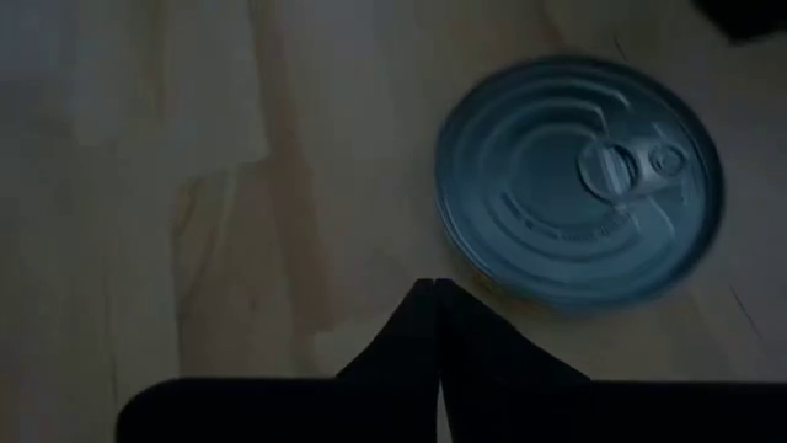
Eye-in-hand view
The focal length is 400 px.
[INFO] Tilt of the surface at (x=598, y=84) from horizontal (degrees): 13 deg
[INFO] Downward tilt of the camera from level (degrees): 70 deg
